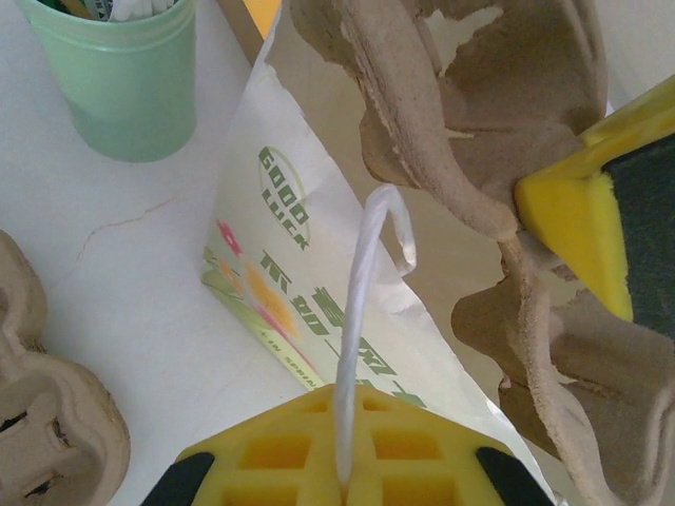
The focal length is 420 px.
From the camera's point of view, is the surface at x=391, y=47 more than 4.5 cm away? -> Yes
